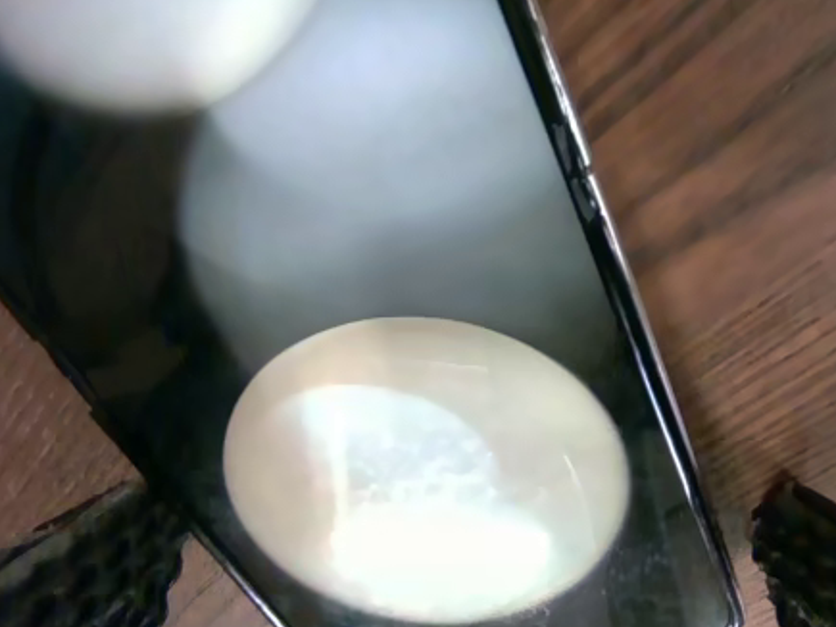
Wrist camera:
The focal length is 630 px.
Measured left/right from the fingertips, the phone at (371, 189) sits 1.2 cm left.
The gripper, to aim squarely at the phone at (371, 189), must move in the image up.
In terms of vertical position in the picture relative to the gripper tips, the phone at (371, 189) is further up.
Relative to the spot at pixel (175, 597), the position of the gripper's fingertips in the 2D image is higher.
